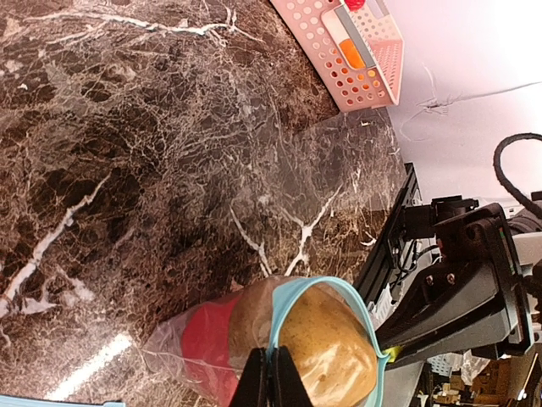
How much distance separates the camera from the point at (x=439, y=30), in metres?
0.467 m

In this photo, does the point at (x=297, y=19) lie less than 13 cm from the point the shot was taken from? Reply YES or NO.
NO

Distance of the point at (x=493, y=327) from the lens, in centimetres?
11.5 cm

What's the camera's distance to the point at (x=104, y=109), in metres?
0.156 m

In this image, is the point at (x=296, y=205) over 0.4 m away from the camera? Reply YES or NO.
NO

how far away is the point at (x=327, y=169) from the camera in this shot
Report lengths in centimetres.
33.6 cm

